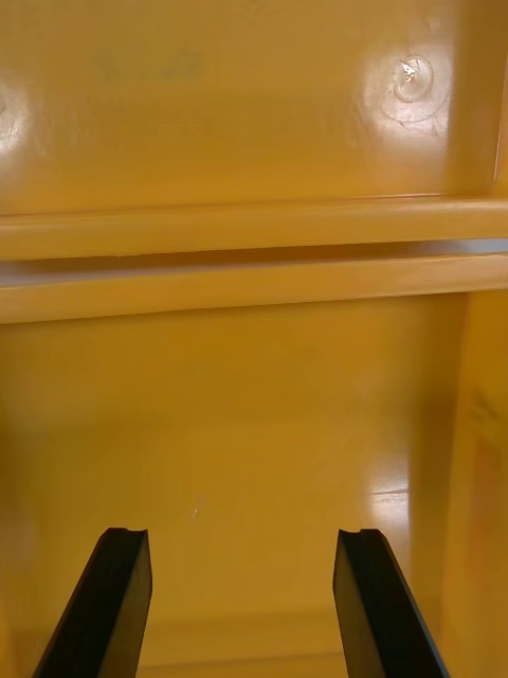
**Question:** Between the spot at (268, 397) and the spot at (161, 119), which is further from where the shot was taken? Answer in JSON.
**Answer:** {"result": "spot at (268, 397)"}

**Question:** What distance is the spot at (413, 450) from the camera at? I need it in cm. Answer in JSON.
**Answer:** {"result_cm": 26.3}

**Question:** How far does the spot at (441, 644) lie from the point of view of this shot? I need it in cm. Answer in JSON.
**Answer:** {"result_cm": 29.9}

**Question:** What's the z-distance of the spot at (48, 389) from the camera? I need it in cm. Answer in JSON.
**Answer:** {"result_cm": 24.1}

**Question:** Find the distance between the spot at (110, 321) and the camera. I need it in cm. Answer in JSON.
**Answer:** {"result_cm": 23.1}

